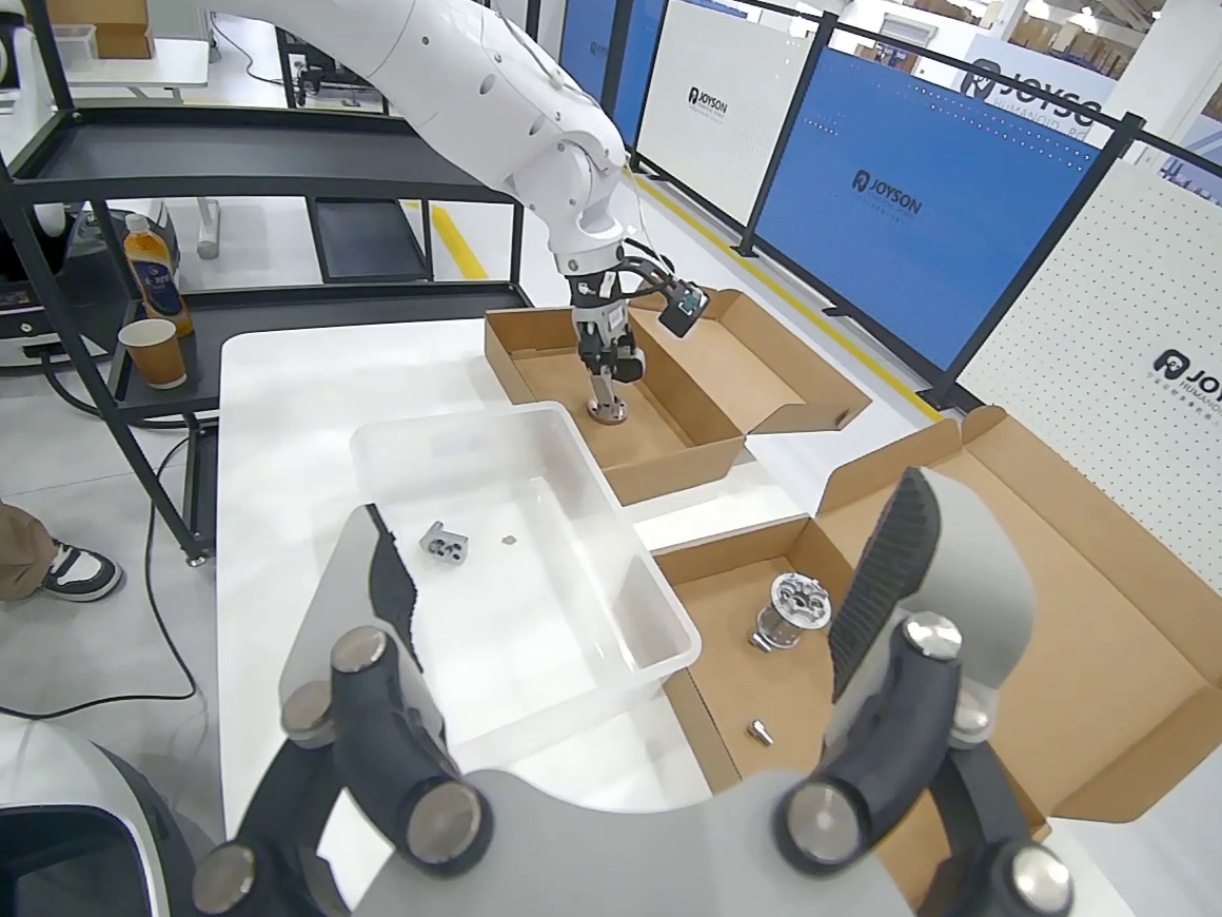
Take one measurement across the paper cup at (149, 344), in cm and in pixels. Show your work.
Physical size ≈ 11.2 cm
Edges: (144, 319), (160, 388)
Size in the image = √((160 - 144)² + (388 - 319)²) = 71 px
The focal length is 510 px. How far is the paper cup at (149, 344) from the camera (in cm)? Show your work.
Depth = focal length · physical size / size in the image = 510 · 11.2 / 71 = 80.5 cm
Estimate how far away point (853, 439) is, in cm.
170.6
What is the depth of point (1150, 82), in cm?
312.5
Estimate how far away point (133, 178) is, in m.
0.56
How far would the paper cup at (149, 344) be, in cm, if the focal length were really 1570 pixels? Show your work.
Depth = focal length · physical size / size in the image = 1570 · 11.2 / 71 = 247.7 cm
